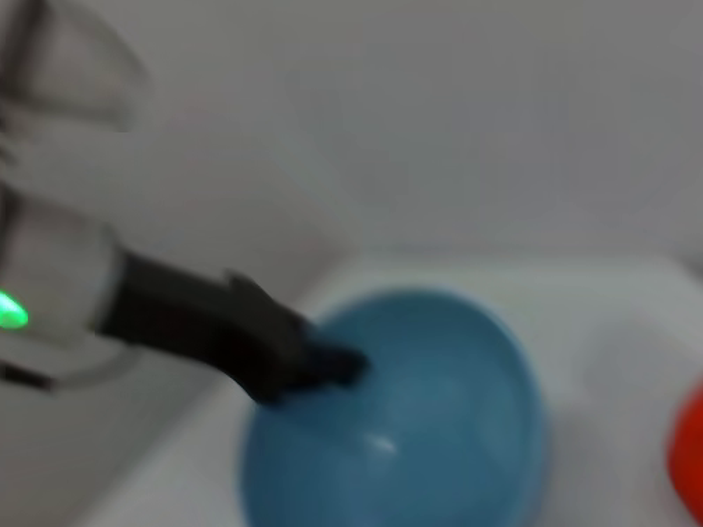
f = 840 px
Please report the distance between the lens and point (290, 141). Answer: about 755 mm
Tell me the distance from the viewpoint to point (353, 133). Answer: about 680 mm
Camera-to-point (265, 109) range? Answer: about 744 mm
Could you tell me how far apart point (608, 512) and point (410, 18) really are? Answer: about 321 mm
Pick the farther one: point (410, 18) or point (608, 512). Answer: point (410, 18)
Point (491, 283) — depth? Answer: about 623 mm
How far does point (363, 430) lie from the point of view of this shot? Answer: about 434 mm
